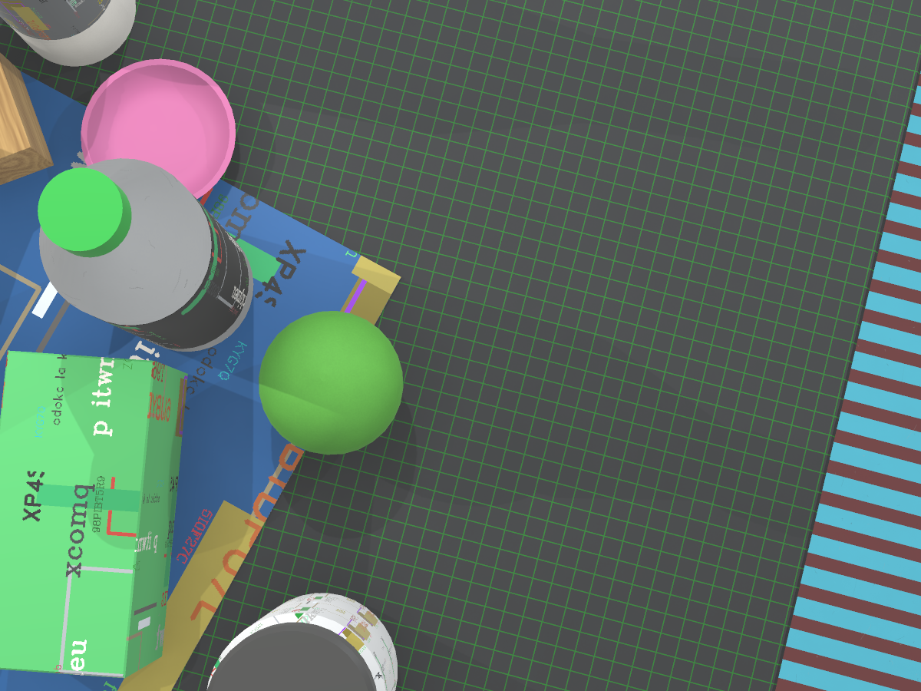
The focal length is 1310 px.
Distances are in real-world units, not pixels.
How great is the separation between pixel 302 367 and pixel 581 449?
0.489 feet

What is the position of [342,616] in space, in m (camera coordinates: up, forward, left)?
(-0.115, 0.556, 0.050)

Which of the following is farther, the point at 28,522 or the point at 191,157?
the point at 191,157

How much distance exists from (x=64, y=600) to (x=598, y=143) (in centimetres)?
33.1

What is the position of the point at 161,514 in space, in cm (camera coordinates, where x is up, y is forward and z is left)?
(-7.8, 60.7, 13.8)

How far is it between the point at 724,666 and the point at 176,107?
0.383 m

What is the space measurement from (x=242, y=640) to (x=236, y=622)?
0.122 meters

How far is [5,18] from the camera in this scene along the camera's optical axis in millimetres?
602

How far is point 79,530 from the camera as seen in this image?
565 mm

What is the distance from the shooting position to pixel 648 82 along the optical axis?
0.661 meters

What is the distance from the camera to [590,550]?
2.089 feet

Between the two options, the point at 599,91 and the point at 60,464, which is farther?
the point at 599,91

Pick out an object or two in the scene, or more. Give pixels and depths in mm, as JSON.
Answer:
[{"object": "bowl", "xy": [162, 122], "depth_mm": 653}, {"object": "ball", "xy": [331, 382], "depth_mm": 577}]

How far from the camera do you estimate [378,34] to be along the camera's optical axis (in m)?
0.663

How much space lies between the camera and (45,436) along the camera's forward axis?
0.569 m

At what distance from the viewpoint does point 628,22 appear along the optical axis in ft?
2.178

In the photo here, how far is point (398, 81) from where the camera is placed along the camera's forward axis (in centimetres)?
66.0
